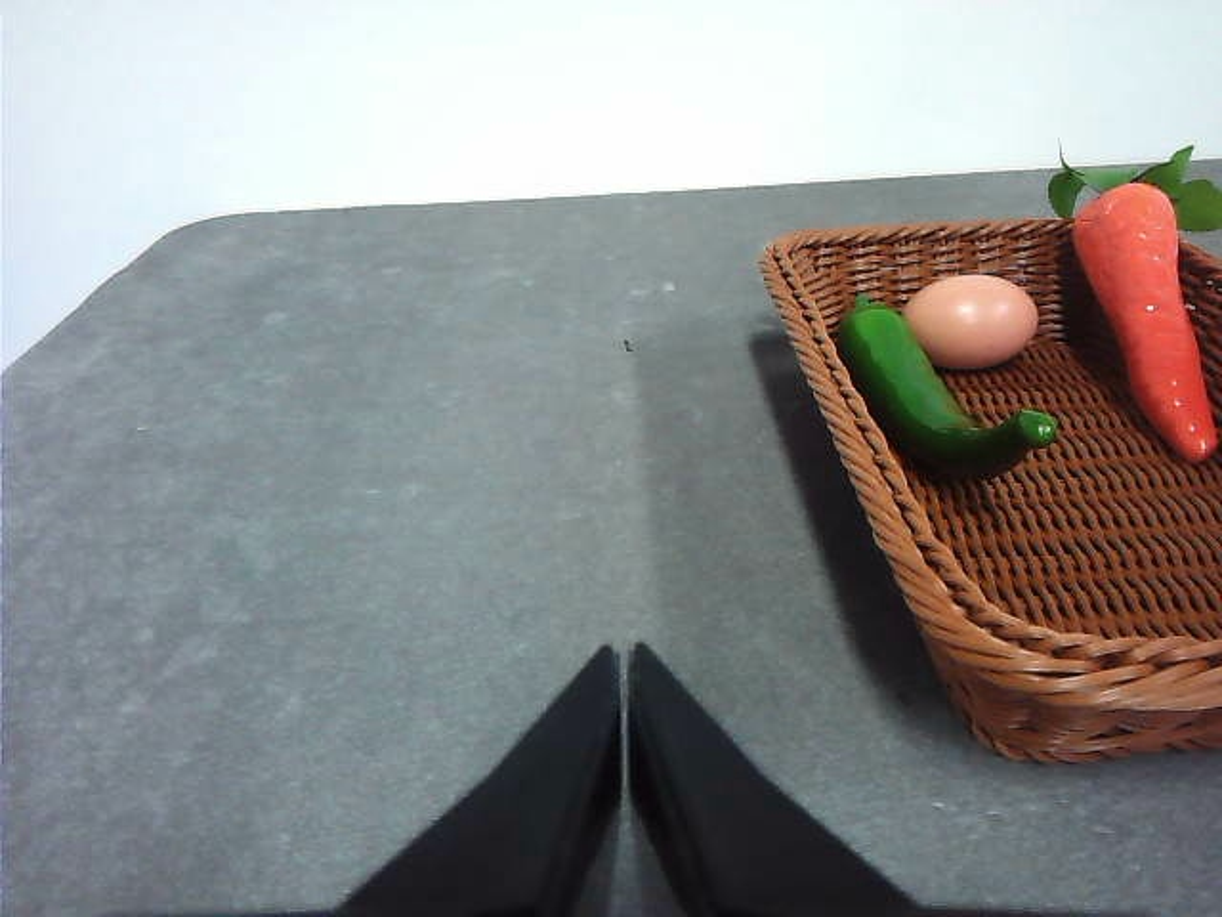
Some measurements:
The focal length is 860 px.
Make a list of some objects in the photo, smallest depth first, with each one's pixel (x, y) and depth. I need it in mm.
brown wicker basket: [1068, 602], 288 mm
red carrot: [1125, 237], 388 mm
brown egg: [961, 321], 400 mm

